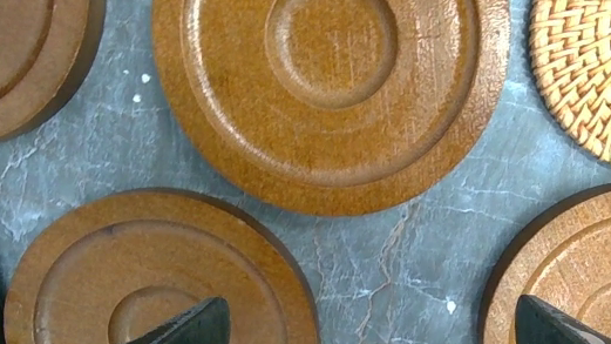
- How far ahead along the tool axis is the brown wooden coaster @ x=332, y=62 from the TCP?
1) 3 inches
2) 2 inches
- 1
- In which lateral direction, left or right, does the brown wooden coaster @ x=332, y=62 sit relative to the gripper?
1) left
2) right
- 1
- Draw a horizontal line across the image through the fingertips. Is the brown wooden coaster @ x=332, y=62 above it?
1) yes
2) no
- 1
